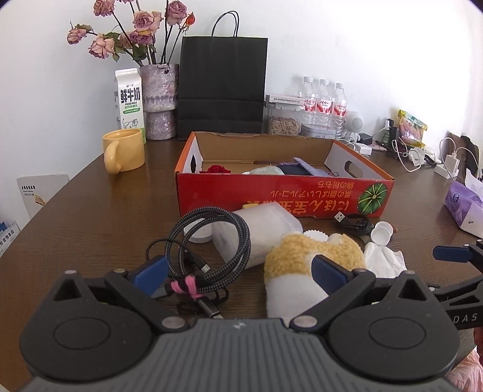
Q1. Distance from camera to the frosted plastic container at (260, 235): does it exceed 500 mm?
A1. No.

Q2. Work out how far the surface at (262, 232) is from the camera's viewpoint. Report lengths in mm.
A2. 229

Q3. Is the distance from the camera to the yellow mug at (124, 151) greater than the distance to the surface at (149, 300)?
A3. Yes.

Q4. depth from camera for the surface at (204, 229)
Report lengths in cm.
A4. 27.2

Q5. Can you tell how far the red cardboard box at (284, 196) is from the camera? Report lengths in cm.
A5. 28.8

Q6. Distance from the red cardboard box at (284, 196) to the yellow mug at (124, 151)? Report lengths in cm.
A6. 33.8

